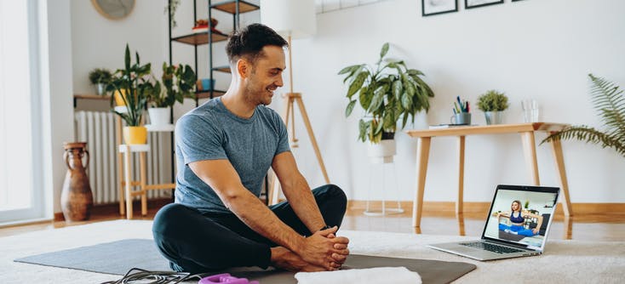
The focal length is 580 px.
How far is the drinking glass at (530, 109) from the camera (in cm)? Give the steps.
Edge pixels: (530, 98), (530, 122)
True size ≈ 13.6 cm
Size in the image = 122 - 98 = 24 px
Distance = focal length · true size / size in the image = 580 · 13.6 / 24 = 328.7 cm
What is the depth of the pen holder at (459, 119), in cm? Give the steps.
Edge pixels: (450, 119), (471, 118)
True size ≈ 11.6 cm
Size in the image = √((471 - 450)² + (119 - 118)²) = 21 px
Distance = focal length · true size / size in the image = 580 · 11.6 / 21 = 320.4 cm
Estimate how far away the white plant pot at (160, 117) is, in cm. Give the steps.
Edge pixels: (148, 116), (170, 116)
True size ≈ 16.3 cm
Size in the image = 170 - 148 = 22 px
Distance = focal length · true size / size in the image = 580 · 16.3 / 22 = 429.7 cm
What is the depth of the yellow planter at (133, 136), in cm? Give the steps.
Edge pixels: (122, 134), (147, 134)
True size ≈ 17.7 cm
Size in the image = 147 - 122 = 25 px
Distance = focal length · true size / size in the image = 580 · 17.7 / 25 = 410.6 cm
